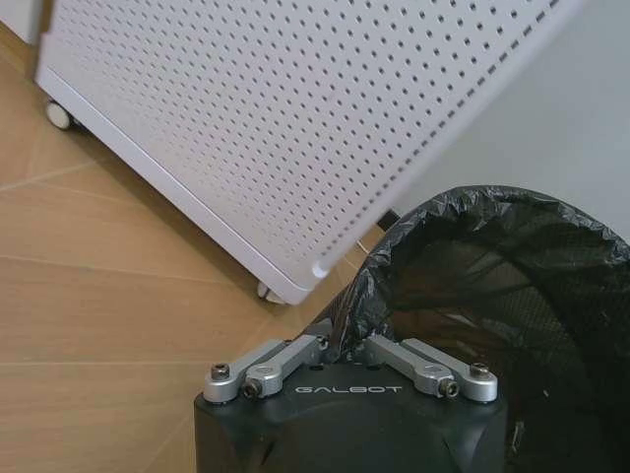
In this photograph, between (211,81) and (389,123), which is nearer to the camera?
(389,123)

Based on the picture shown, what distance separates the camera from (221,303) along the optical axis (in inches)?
24.22

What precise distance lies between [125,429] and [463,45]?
539mm

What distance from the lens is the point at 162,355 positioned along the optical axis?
0.51 m

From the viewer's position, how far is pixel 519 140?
85.3cm

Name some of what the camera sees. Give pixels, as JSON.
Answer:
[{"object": "bin", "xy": [492, 296]}]

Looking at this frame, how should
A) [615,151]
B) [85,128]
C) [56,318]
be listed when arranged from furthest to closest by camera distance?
1. [615,151]
2. [85,128]
3. [56,318]

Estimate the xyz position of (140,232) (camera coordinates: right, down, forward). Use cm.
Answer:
(-28.0, -1.6, 61.3)

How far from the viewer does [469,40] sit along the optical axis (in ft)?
1.23

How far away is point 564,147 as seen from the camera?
0.82 metres

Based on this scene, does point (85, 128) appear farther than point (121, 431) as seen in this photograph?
Yes

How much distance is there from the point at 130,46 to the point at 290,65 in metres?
0.24

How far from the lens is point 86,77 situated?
571 mm

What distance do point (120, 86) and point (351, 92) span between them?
1.140ft

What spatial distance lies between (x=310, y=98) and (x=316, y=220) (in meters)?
0.16

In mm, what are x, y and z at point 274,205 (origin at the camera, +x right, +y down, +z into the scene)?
(-60, -51, 539)

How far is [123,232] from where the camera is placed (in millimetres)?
594

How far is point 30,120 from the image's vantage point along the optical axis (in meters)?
0.63
